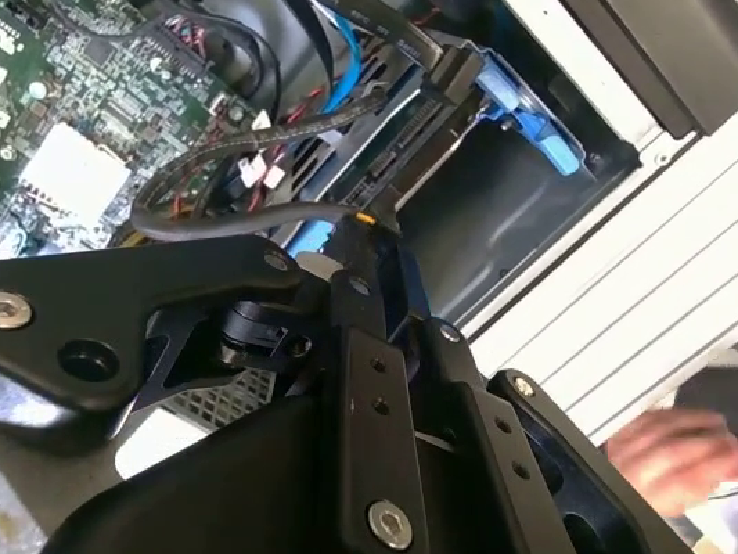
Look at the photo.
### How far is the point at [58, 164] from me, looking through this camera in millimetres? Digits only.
294

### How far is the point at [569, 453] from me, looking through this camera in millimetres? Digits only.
103

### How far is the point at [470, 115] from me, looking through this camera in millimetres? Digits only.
182

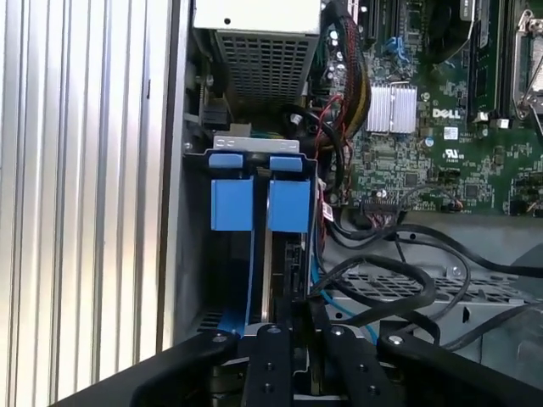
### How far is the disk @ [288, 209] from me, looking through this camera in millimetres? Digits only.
172

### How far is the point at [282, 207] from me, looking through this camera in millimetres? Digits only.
172

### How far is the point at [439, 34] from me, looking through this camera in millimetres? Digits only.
273

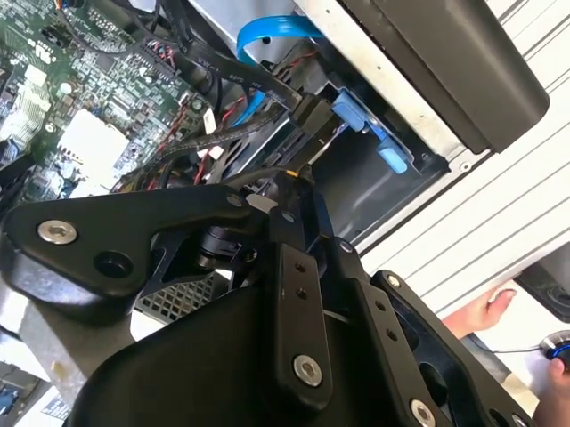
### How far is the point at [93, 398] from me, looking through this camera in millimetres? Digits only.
52

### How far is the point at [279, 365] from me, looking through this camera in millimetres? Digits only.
63

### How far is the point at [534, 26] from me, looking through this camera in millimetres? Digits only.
273

